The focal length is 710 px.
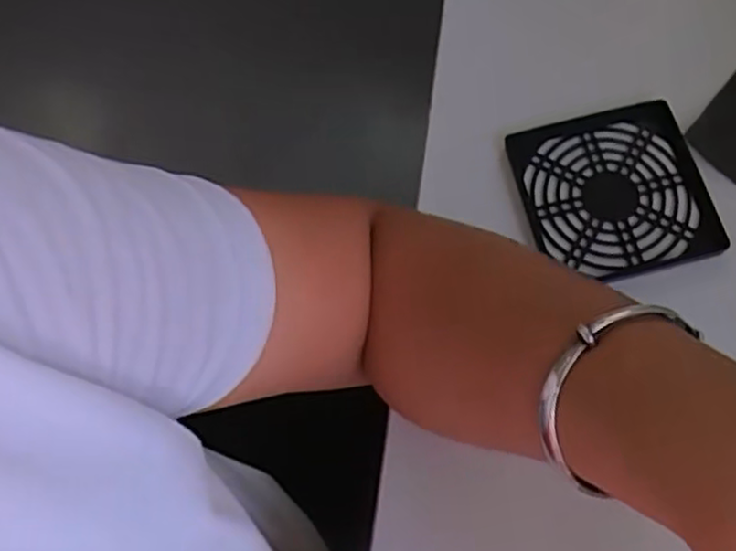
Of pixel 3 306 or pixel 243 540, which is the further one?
pixel 243 540

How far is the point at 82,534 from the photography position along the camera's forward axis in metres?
0.202

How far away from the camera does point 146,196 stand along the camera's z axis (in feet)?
0.761

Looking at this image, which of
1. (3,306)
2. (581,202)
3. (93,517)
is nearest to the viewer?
(3,306)

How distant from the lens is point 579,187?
39.1cm

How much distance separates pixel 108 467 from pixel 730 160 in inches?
13.58

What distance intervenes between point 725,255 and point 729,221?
0.066ft

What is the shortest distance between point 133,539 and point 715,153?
0.343 meters

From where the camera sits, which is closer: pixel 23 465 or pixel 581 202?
pixel 23 465

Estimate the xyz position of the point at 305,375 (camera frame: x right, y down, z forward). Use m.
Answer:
(-0.024, 0.040, 0.306)

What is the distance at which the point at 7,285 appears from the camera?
18.3cm

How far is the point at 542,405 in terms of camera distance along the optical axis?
22.3 centimetres

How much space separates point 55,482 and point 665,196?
0.321 meters

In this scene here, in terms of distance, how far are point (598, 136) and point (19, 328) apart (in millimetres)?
318

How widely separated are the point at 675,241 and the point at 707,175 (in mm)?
45

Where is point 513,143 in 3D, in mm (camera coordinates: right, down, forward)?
(86, -77, 406)

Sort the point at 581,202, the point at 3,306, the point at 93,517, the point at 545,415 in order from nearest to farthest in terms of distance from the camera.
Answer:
the point at 3,306
the point at 93,517
the point at 545,415
the point at 581,202

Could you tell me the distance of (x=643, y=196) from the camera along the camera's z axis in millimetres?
380

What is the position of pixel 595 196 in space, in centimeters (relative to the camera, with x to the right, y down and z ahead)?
(12.8, -4.4, 38.7)

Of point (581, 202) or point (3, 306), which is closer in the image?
point (3, 306)

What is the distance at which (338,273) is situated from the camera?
11.23 inches

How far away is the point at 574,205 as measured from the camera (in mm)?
387

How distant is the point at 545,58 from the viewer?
86.9 centimetres
